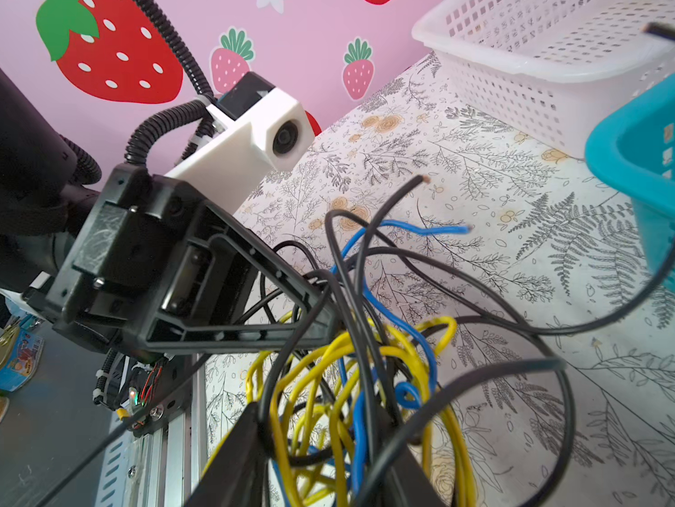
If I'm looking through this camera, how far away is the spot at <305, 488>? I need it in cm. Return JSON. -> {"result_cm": 6.3}
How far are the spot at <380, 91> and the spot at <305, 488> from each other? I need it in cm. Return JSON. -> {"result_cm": 58.2}
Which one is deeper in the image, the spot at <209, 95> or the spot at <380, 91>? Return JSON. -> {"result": "spot at <380, 91>"}
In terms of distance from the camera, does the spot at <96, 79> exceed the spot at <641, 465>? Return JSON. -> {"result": true}
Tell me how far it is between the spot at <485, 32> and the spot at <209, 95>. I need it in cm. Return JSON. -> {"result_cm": 38.5}
